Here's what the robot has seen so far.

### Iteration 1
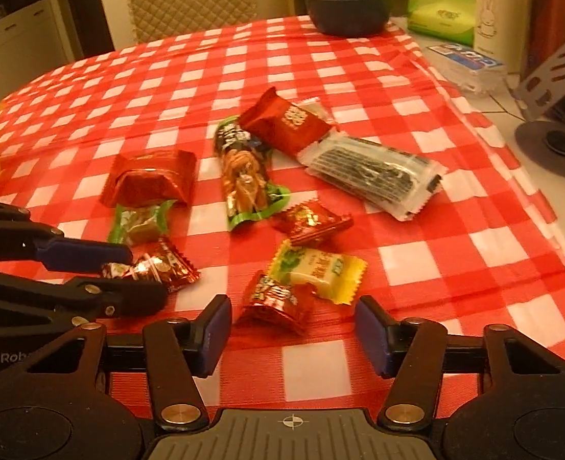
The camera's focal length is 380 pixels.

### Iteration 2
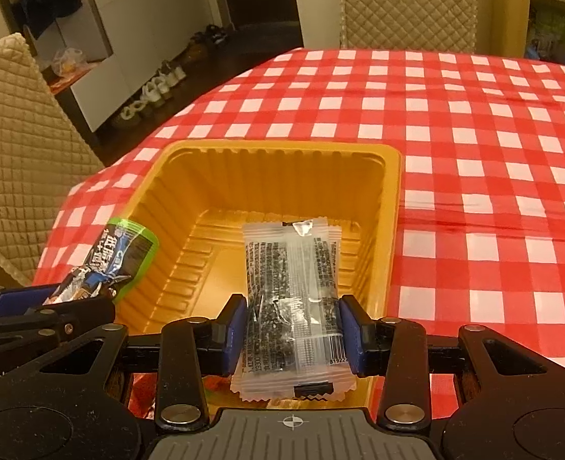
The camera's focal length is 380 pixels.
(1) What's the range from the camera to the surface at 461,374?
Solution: 0.082 m
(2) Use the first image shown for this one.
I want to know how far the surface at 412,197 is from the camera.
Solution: 0.210 m
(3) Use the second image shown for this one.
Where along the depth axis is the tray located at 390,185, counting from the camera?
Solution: 0.268 m
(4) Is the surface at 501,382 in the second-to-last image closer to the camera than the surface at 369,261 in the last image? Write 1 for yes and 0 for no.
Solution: 1
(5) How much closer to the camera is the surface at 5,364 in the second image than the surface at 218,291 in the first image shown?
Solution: 0.100 m
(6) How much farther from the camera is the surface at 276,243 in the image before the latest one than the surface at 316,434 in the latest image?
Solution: 0.164 m
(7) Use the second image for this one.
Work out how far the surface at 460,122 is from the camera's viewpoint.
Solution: 0.405 m
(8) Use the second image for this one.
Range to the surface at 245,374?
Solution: 0.129 m
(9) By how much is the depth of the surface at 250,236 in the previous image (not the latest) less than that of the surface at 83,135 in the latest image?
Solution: 1.703 m
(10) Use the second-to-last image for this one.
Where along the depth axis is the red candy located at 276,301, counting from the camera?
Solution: 0.168 m
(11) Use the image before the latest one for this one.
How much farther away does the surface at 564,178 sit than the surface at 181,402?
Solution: 0.165 m
